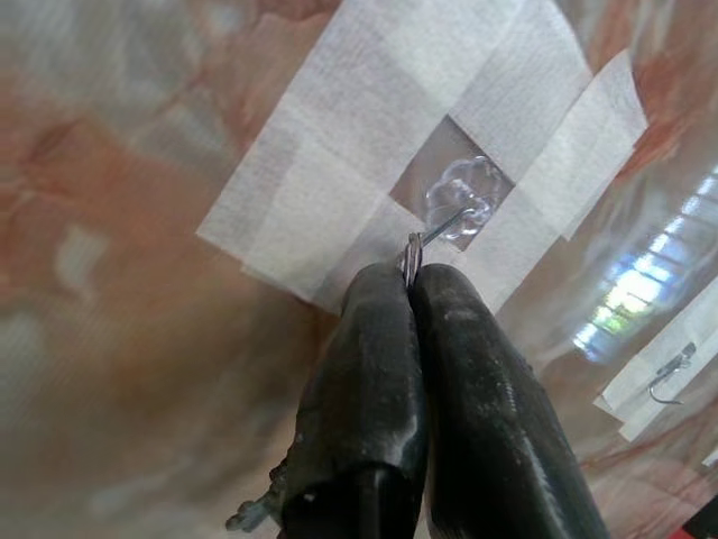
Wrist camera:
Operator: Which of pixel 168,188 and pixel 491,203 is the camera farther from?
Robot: pixel 491,203
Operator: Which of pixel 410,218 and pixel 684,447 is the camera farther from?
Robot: pixel 684,447
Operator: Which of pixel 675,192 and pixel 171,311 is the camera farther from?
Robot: pixel 675,192
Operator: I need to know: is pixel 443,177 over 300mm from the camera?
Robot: no
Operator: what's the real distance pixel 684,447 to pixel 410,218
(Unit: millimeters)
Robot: ~398mm
